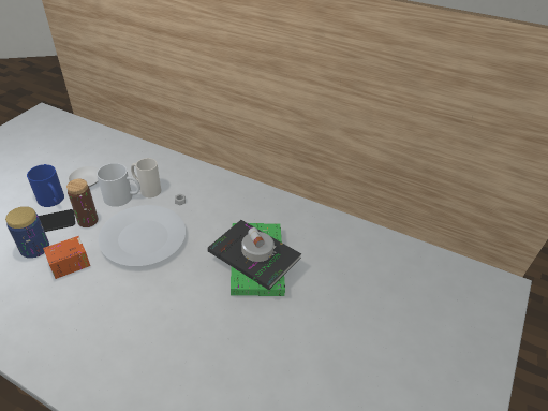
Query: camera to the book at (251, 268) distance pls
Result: Approx. 3.9 ft.
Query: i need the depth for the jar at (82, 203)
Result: Approx. 4.2 ft.
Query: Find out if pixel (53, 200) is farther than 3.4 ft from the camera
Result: Yes.
